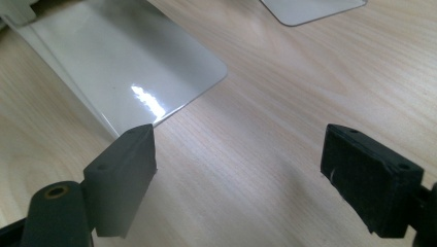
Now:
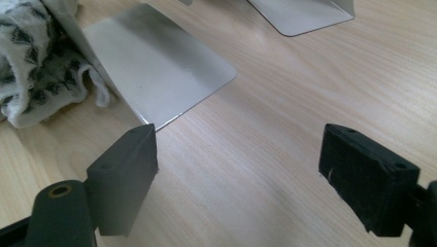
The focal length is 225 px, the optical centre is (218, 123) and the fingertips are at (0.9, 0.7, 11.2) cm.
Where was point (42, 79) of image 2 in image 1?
out of view
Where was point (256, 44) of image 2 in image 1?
[251, 36]
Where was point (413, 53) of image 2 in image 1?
[433, 46]
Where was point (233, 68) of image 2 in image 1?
[224, 65]
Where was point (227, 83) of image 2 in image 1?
[215, 84]
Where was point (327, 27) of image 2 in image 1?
[334, 14]
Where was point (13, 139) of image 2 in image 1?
out of view
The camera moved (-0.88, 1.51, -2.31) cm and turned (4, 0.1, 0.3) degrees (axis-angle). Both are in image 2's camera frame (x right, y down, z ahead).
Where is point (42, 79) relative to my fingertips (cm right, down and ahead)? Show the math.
Same point in image 1: out of view, so can't triangulate
Depth by eye ~ 15.2 cm
Right of the camera = (x - centre x) * depth / focal length = (42 - 218) * 15.2 / 225 = -11.9 cm
Down from the camera = (y - centre y) * depth / focal length = (79 - 123) * 15.2 / 225 = -3.0 cm
From the fingertips = (right, down, depth) - fingertips = (-11.9, -3.0, 15.2) - (0.9, 0.7, 11.2) = (-12.8, -3.7, 4.0) cm
Between the fingers? no
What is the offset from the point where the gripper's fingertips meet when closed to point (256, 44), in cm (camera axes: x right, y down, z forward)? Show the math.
Same point in image 1: (251, 36)
Lens distortion: small
With the camera's turn undone = (251, 36) rotated by (-4, -0.1, -0.3) degrees = (249, 53)
Disparity in y = 53 - 44 = 9 px, too small to triangulate
Depth by eye ~ 19.9 cm
Right of the camera = (x - centre x) * depth / focal length = (256 - 218) * 19.9 / 225 = 3.4 cm
Down from the camera = (y - centre y) * depth / focal length = (44 - 123) * 19.9 / 225 = -7.0 cm
From the fingertips = (right, down, depth) - fingertips = (3.4, -7.0, 19.9) - (0.9, 0.7, 11.2) = (2.5, -7.7, 8.7) cm
Between the fingers? no
